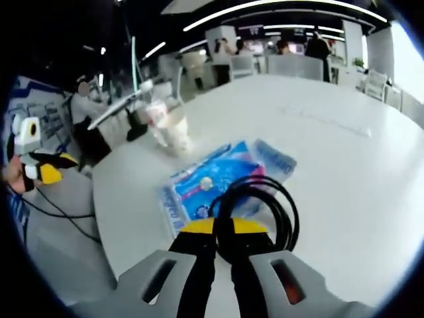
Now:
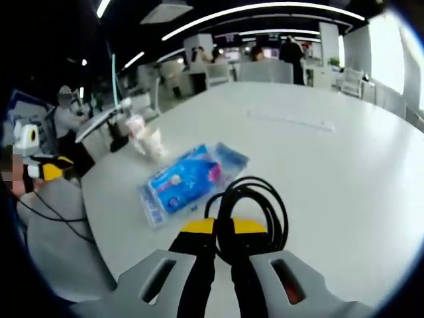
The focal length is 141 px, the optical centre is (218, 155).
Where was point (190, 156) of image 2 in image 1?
[225, 154]
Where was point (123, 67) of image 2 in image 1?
[144, 56]
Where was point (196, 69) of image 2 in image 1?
[219, 61]
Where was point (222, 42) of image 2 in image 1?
[246, 34]
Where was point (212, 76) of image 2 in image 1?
[236, 68]
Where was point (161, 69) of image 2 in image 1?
[183, 60]
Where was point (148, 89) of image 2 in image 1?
[169, 79]
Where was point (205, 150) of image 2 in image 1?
[244, 148]
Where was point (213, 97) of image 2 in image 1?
[241, 89]
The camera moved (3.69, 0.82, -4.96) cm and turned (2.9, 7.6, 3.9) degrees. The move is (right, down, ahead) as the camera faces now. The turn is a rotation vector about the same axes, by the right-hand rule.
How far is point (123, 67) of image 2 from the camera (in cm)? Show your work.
Match in image 1: (144, 56)
Lens distortion: too large to triangulate
Depth by eye ≈ 291.8 cm
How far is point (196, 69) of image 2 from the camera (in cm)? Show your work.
Match in image 1: (219, 61)
Lens distortion: too large to triangulate
Depth by eye ≈ 282.7 cm
